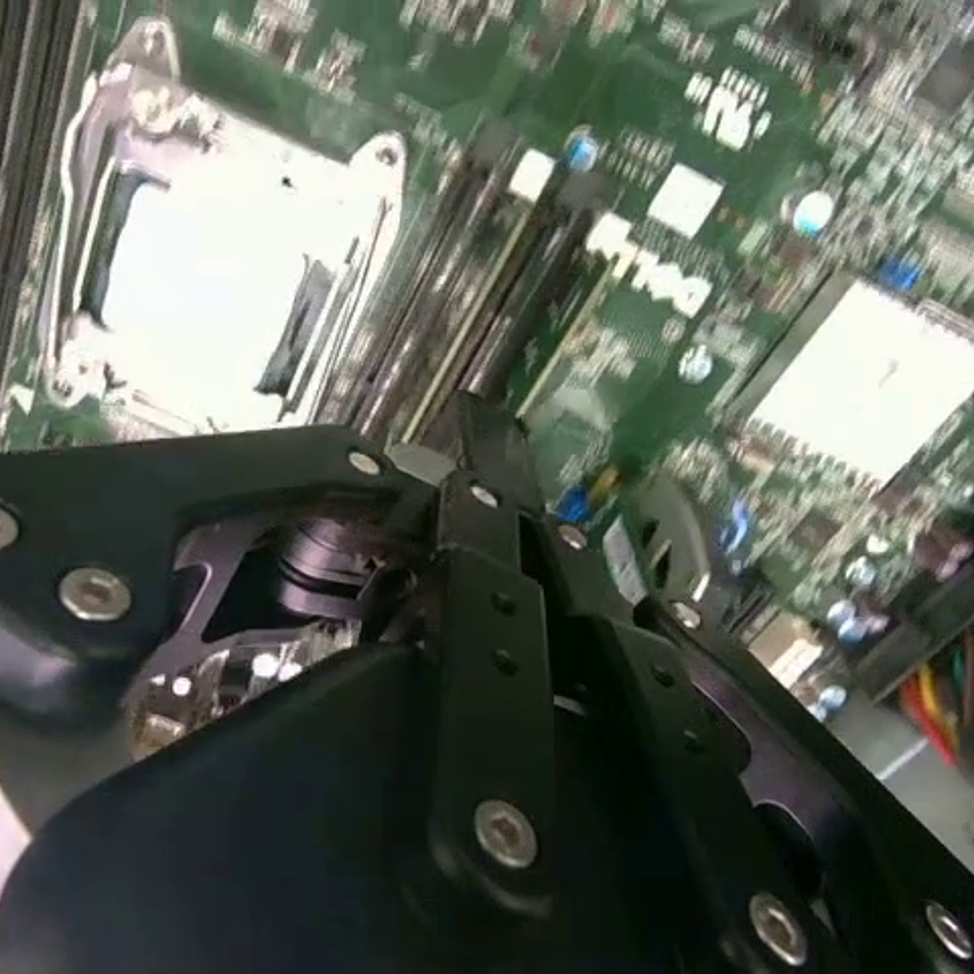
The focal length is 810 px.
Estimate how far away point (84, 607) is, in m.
0.072
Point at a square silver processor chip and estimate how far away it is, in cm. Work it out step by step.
Pixel: (881, 374)
Edge pixels: (832, 460), (916, 309)
Span in the image = sqrt((916 - 832)^2 + (460 - 309)^2) = 173 px
Real span ≈ 4.1 cm
Depth = focal length * real span / span in the image = 810 * 4.1 / 173 = 19.2 cm
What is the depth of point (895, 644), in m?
0.234
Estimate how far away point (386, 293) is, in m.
0.199
